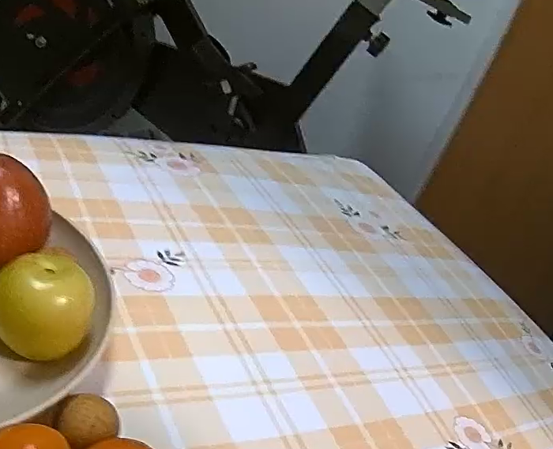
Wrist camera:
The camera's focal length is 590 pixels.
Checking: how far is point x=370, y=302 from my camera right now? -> 41.3 cm
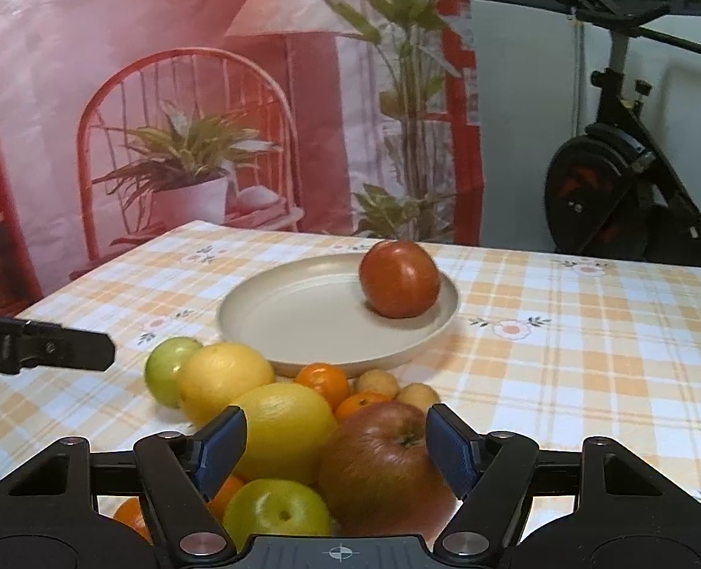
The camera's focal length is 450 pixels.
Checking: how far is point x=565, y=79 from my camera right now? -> 140.6 cm
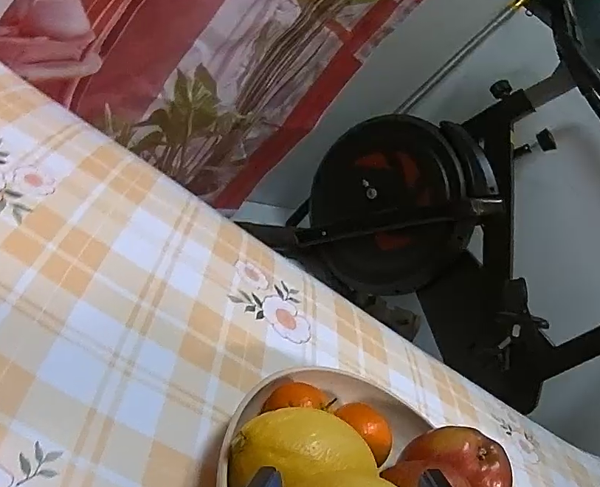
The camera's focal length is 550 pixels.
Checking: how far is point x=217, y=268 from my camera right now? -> 34.7 cm
